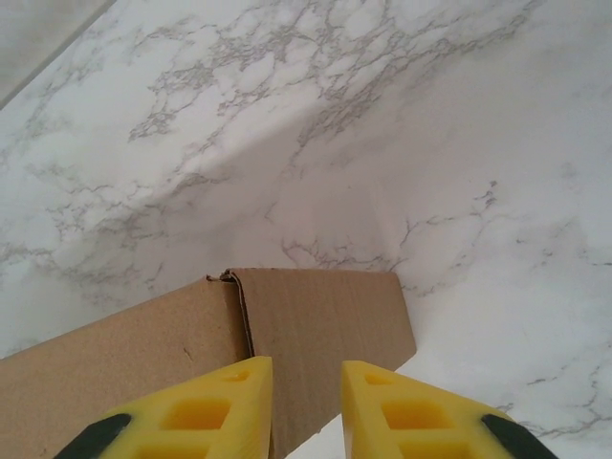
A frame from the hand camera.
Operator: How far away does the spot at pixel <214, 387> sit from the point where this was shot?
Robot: 7.4 centimeters.
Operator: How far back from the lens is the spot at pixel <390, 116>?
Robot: 25.0 centimeters.
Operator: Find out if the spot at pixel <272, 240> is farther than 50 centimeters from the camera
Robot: No.
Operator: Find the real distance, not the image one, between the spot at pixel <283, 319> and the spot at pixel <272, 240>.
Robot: 16.1 centimeters.
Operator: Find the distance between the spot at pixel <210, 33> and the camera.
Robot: 33.7 centimeters.
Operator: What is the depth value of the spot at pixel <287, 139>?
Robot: 28.7 centimeters.
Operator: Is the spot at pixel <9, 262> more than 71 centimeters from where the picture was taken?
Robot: No.
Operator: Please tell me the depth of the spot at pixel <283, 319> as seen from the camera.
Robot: 12.6 centimeters.
